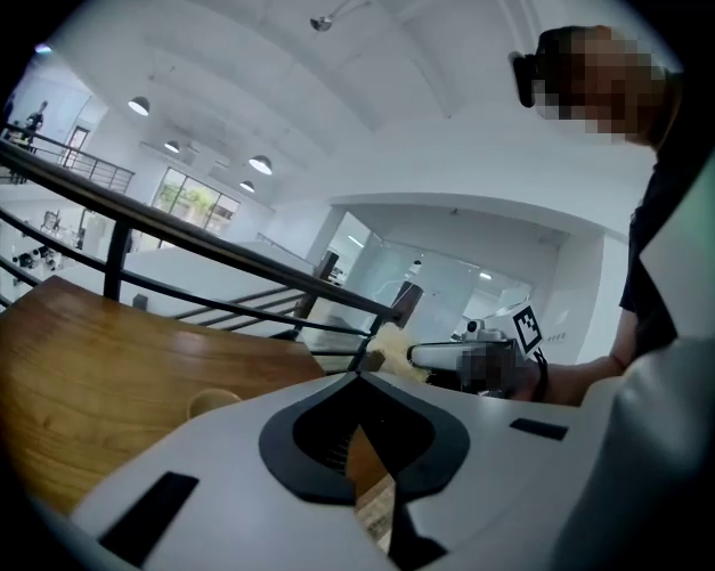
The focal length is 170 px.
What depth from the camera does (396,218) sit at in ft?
11.530

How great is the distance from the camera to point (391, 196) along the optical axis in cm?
192.3

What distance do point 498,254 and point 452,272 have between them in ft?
2.979

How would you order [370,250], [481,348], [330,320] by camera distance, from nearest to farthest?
[481,348] → [330,320] → [370,250]

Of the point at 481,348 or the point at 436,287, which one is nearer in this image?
the point at 481,348

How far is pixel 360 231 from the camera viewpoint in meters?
4.295

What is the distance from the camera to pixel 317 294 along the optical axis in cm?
81.7

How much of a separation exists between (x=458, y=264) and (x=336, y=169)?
304.5 cm

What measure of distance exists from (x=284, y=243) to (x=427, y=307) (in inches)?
146.06

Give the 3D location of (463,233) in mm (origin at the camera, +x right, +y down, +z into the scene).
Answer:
(1960, -974, 2831)

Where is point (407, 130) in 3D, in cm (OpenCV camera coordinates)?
(74.4, -229.7, 198.9)

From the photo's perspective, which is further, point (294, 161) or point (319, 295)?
point (294, 161)

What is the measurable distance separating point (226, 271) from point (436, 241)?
3527 millimetres

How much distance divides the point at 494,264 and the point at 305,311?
10.423ft

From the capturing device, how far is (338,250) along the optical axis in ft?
13.957

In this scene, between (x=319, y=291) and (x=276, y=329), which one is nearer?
(x=319, y=291)

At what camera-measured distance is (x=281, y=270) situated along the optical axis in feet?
2.147

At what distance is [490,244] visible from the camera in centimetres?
252.8

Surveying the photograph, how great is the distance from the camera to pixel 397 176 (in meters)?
1.860

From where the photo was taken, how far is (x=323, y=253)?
3.437 metres

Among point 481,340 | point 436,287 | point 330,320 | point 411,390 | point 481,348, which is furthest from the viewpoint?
point 330,320

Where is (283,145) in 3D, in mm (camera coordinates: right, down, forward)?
(-1911, -3650, 3535)

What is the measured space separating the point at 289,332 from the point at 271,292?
2.077 ft
